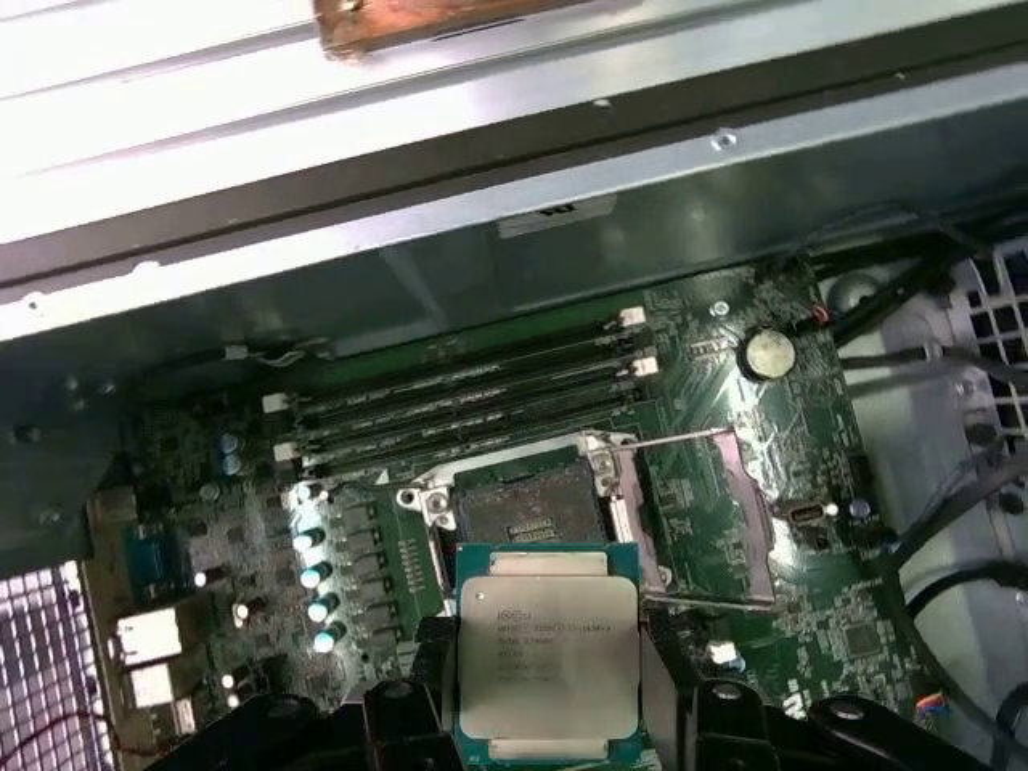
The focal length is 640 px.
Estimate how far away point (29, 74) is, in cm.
30.1
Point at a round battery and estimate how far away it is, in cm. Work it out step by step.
Location: (770, 350)
Edge pixels: (736, 354), (797, 354)
Apparent size = 797 - 736 = 61 px
Physical size ≈ 2.4 cm
Distance = focal length × physical size / apparent size = 640 × 2.4 / 61 = 25.2 cm
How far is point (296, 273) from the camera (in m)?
0.12
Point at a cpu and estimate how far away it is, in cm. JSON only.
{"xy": [546, 643], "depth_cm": 15.3}
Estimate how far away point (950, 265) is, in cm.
27.2
